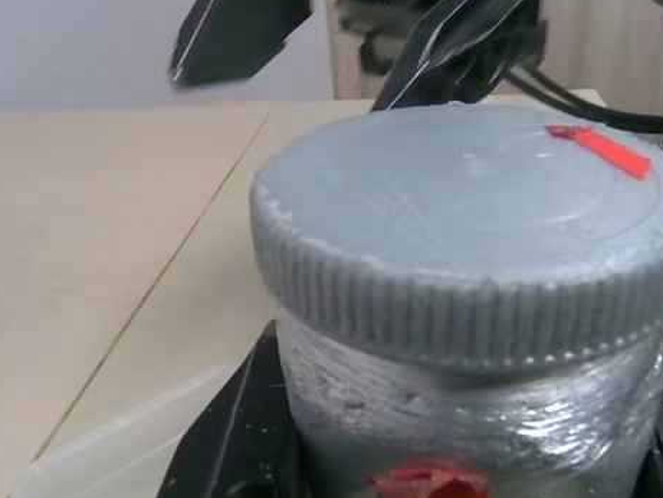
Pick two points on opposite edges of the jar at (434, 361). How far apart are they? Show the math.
Actual span ≈ 4.1 cm
Opposite edges: (282, 361), (662, 361)
Span in pixels = 662 - 282 = 380 px
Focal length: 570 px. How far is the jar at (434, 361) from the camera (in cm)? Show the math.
Depth = focal length × actual span / span in pixels = 570 × 4.1 / 380 = 6.2 cm
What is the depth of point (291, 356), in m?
0.06
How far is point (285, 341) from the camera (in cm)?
6.3
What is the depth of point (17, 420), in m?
0.28
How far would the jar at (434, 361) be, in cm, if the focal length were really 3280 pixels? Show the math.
Depth = focal length × actual span / span in pixels = 3280 × 4.1 / 380 = 35.4 cm
